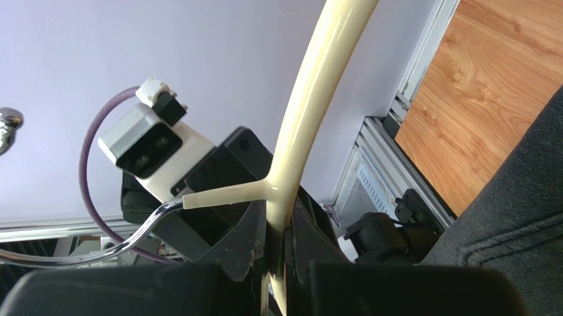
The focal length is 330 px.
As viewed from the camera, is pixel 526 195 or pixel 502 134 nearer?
pixel 526 195

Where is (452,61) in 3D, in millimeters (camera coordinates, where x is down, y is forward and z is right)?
(-151, 511, 266)

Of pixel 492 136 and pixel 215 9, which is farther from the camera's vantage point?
pixel 215 9

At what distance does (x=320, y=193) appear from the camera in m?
0.897

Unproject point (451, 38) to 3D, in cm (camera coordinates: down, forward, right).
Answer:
(-18.6, 51.2, 26.5)

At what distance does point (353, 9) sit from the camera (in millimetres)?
75

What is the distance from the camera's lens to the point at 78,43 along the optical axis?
509 mm

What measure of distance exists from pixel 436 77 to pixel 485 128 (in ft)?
0.433

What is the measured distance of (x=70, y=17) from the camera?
484 mm

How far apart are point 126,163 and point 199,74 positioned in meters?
0.403

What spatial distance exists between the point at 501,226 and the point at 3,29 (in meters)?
0.637

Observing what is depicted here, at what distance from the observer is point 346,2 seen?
7.4cm

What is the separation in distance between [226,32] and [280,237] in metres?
0.512

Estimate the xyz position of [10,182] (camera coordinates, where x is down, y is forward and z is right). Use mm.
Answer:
(48, 640, -537)

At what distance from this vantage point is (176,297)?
0.032 meters

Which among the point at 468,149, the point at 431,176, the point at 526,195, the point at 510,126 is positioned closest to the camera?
the point at 526,195

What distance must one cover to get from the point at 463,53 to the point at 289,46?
10.98 inches

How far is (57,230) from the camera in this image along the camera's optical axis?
725mm

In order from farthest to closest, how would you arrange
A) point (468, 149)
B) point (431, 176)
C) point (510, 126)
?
point (431, 176)
point (468, 149)
point (510, 126)

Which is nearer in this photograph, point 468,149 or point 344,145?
point 468,149

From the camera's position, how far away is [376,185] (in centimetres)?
71.1

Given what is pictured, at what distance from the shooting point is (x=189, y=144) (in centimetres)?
24.4

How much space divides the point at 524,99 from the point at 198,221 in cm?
41.5
